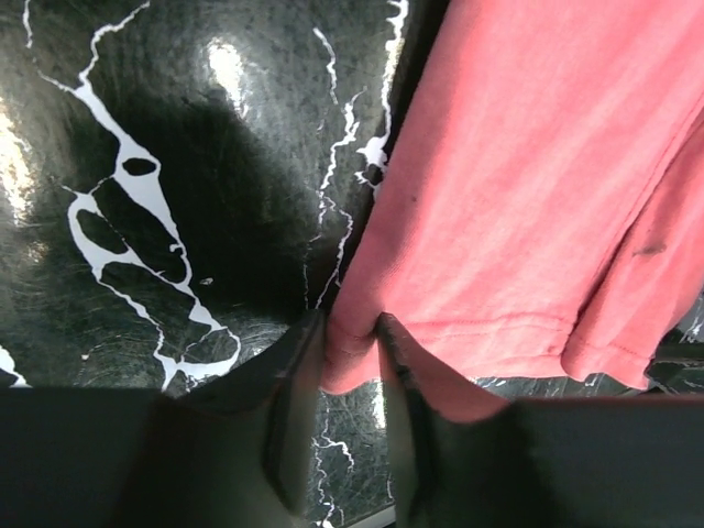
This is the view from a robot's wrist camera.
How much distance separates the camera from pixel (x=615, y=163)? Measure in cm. Pixel (x=615, y=163) sits about 17.6 cm away.
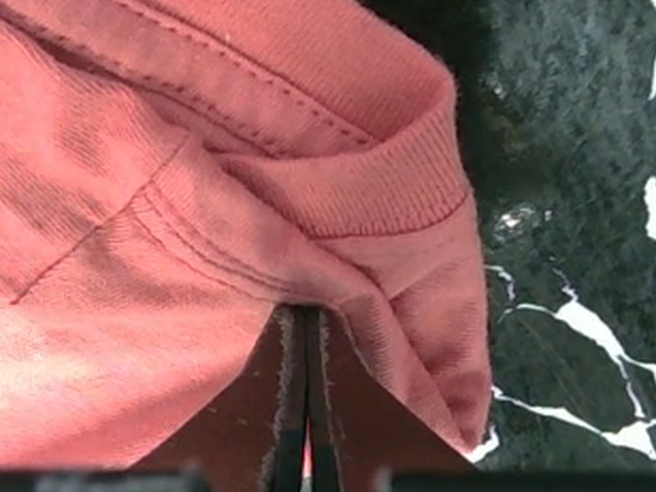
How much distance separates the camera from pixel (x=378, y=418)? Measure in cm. Pixel (x=378, y=418) sits about 9.5 cm away.
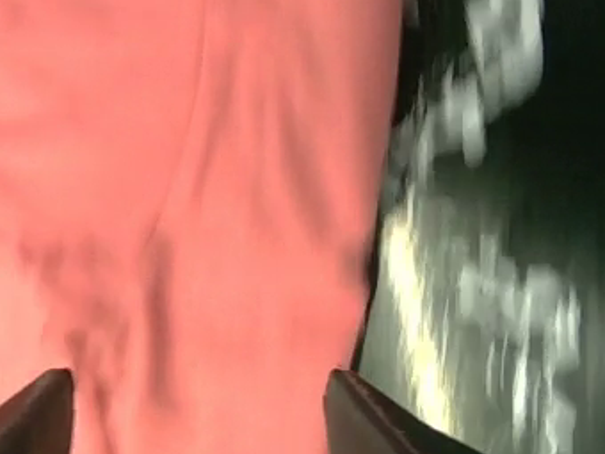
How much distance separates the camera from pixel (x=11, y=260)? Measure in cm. Pixel (x=11, y=260) sits about 26.6 cm away.
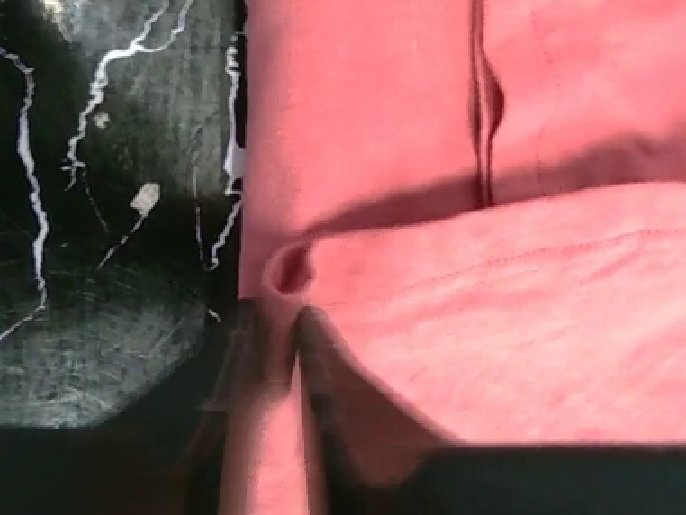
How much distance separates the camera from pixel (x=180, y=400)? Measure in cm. Pixel (x=180, y=400) sits about 9.1 cm away.
